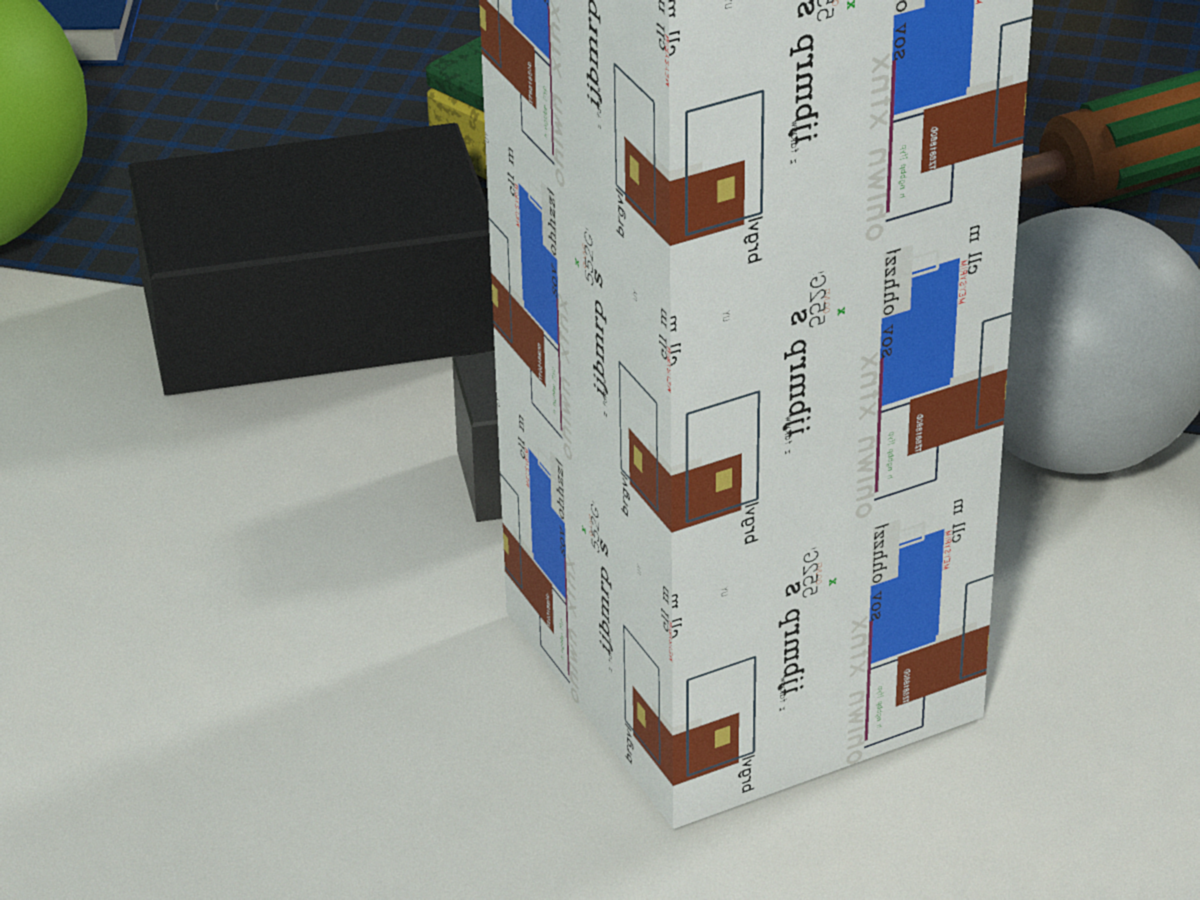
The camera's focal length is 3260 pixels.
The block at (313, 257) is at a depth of 721 millimetres.
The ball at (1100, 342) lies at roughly 668 millimetres from the camera.
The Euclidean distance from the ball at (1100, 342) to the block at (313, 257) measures 175 millimetres.
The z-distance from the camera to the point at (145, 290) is 757 millimetres.
